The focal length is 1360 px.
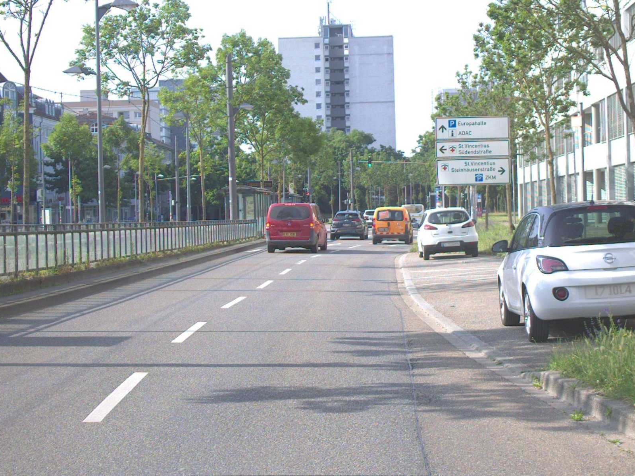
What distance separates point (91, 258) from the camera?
2803 cm

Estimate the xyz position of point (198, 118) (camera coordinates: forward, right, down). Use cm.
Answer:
(4527, -398, -396)

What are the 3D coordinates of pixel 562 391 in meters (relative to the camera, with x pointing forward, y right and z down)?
(10.68, 1.92, 1.19)

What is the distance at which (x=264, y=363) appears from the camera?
13489 millimetres

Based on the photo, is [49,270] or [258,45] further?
[258,45]

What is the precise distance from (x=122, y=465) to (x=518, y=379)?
4.77 meters

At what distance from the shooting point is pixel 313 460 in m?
8.24

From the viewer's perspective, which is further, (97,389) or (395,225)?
(395,225)

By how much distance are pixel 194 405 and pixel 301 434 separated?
1594 millimetres

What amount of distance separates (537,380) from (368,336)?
4.72 metres

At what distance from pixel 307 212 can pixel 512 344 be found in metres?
35.0

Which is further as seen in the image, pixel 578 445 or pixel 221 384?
pixel 221 384

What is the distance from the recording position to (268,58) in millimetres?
62508

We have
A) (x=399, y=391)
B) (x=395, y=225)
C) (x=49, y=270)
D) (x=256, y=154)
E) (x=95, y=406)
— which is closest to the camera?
(x=95, y=406)

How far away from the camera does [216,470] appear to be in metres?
7.99

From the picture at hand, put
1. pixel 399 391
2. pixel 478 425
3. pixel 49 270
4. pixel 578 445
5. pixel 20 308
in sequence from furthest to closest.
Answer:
pixel 49 270
pixel 20 308
pixel 399 391
pixel 478 425
pixel 578 445

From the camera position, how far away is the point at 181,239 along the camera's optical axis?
4014 centimetres

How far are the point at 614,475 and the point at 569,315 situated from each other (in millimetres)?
6659

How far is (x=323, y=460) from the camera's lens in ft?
27.0

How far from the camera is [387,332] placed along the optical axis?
16.8 meters

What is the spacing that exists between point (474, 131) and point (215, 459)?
43.0 m

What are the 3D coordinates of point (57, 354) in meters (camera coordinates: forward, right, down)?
(14.38, -2.75, 1.23)

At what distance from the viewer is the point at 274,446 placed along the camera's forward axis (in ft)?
28.7
